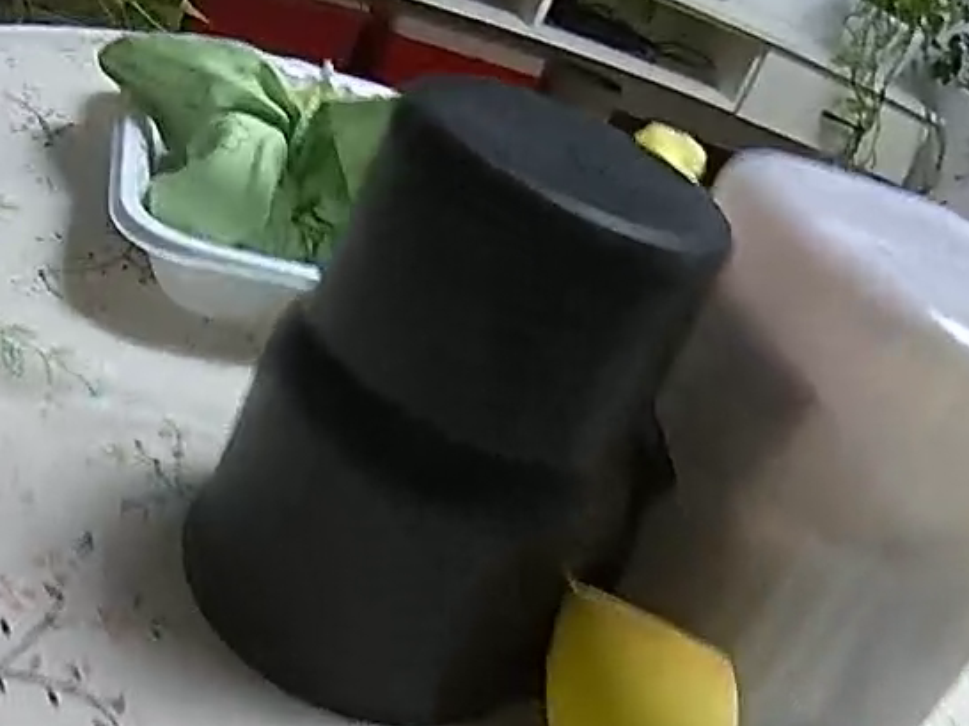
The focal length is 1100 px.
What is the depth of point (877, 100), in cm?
210.8
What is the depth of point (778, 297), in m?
0.21
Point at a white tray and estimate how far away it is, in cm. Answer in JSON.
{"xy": [197, 261], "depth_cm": 28.7}
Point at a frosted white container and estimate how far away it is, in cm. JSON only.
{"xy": [890, 465], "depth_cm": 20.0}
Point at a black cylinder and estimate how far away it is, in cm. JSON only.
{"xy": [455, 403], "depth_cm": 18.9}
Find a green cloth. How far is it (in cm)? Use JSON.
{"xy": [251, 137], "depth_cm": 32.1}
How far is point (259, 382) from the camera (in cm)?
21.6
